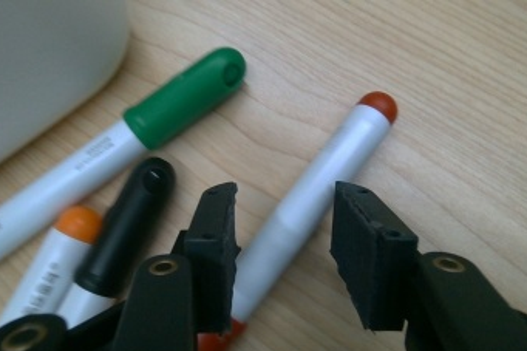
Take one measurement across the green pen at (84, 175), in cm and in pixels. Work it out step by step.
Actual size ~ 1.3 cm
Edges: (70, 156), (94, 189)
Apparent size = sqrt((94 - 70)**2 + (189 - 156)**2) = 41 px
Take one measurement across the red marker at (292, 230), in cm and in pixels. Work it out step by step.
Actual size ~ 1.4 cm
Edges: (271, 215), (306, 241)
Apparent size = sqrt((306 - 271)**2 + (241 - 215)**2) = 44 px
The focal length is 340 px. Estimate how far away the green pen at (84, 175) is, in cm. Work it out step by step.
Depth = focal length * actual size / apparent size = 340 * 1.3 / 41 = 10.8 cm
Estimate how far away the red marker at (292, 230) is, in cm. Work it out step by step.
Depth = focal length * actual size / apparent size = 340 * 1.4 / 44 = 10.8 cm
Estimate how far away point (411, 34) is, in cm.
13.1
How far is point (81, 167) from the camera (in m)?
0.112
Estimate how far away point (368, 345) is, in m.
0.109
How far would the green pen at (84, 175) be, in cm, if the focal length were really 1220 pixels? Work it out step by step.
Depth = focal length * actual size / apparent size = 1220 * 1.3 / 41 = 38.7 cm
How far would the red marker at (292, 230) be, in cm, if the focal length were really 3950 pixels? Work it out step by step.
Depth = focal length * actual size / apparent size = 3950 * 1.4 / 44 = 125.7 cm
